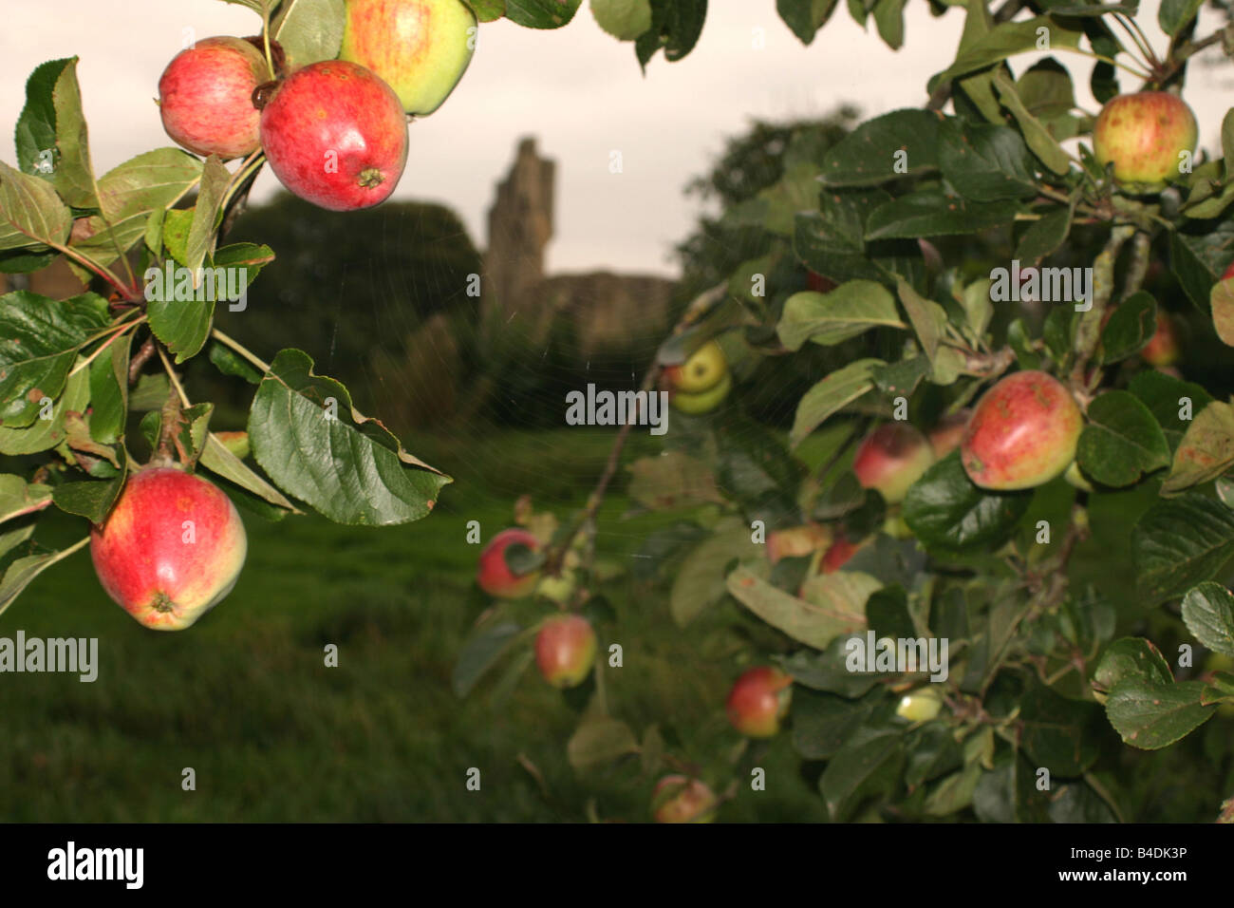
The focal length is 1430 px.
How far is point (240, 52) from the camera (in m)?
0.56
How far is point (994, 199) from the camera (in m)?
0.83
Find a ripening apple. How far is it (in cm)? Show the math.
Pixel: (169, 547)
Opposite edges: (148, 627), (188, 473)
Apparent size = √((188 - 148)² + (627 - 473)²) = 159 px
Real size ≈ 6.6 cm
Depth = focal length × real size / apparent size = 1430 × 6.6 / 159 = 59.4 cm
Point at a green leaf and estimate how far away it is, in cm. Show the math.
Pixel: (334, 448)
Opposite edges: (258, 387), (419, 518)
Apparent size = √((419 - 258)² + (518 - 387)²) = 208 px
Real size ≈ 8.3 cm
Depth = focal length × real size / apparent size = 1430 × 8.3 / 208 = 57.1 cm
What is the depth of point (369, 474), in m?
0.57
